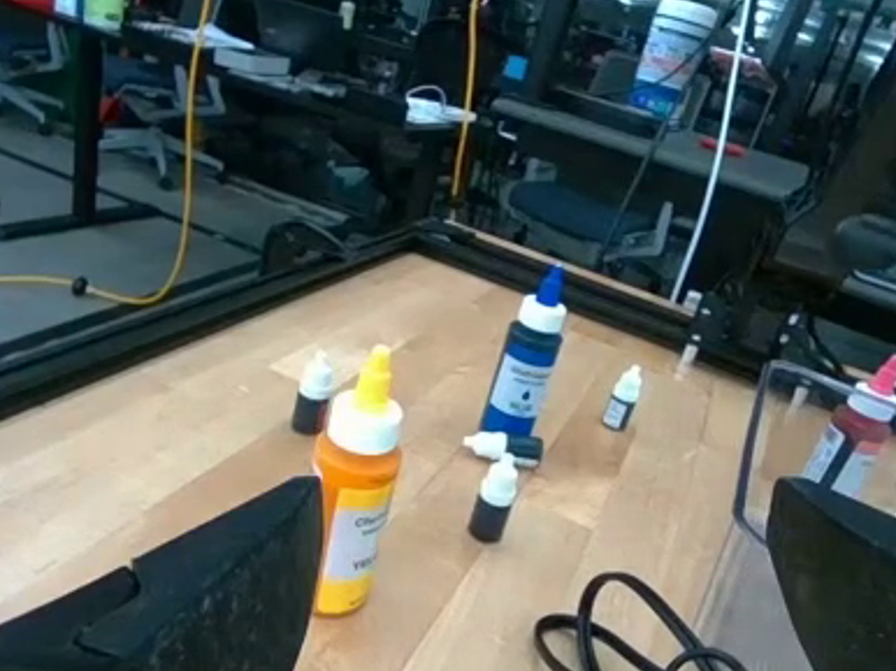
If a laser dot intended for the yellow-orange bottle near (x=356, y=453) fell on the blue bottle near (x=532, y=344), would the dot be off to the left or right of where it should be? right
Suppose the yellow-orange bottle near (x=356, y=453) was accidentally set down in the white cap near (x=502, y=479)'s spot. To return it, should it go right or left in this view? left
